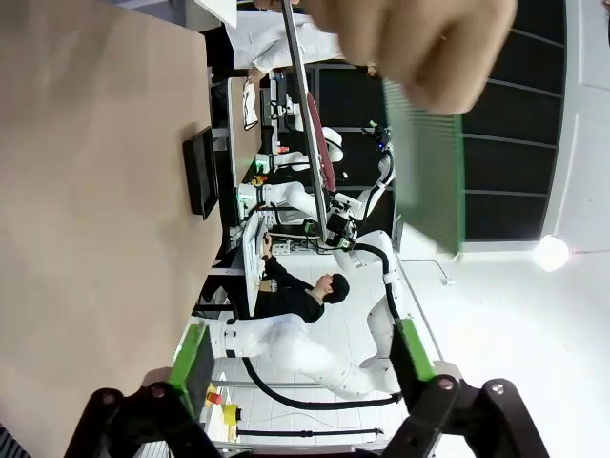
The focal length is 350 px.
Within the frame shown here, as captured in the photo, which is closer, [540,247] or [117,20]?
[117,20]

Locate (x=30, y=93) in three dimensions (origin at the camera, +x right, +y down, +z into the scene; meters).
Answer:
(-0.246, -0.126, 0.219)

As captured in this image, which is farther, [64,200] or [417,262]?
[417,262]

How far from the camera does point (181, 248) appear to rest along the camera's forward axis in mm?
661

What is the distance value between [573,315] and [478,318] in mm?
1508

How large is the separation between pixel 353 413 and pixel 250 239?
1892 mm

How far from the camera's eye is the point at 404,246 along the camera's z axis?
506.1cm

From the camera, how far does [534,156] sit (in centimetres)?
457.9

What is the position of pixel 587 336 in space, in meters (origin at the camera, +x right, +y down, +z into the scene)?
(3.635, 1.311, 3.224)

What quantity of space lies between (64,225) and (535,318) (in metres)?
4.815

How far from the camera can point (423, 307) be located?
4.125 m

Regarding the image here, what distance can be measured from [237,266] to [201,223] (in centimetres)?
136.4

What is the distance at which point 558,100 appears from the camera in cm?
409.0

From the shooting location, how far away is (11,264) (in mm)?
213

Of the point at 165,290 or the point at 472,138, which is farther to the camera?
the point at 472,138

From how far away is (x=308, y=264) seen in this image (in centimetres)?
503.8

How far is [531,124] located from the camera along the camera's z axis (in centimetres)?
434.1
